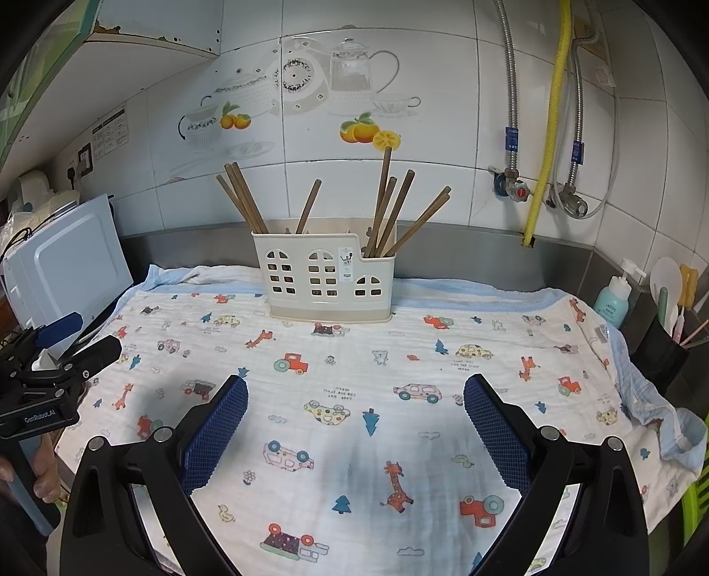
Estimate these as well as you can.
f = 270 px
Depth estimate for the spot at (179, 360), please. Answer in cm. Tell me briefly.
Roughly 33.7 centimetres.
In terms of distance to the camera, which is greater: the spot at (586, 322) or the spot at (543, 476)? Tell me briefly.
The spot at (586, 322), by depth.
Find the depth of the spot at (429, 297). Answer in cm. Answer in a sentence.
I'd say 46.4 centimetres.
Camera distance of the spot at (504, 440) in cm? Tell me briefly.
6.8 centimetres or so.
How far does the spot at (361, 535) lie from the point of view of this shot in cm? Answer in a sentence.
That's 16.9 centimetres.
If I drew a straight line from the spot at (361, 535) to the spot at (132, 210), how long would it be in cm? Answer in a sentence.
The distance is about 78.4 centimetres.
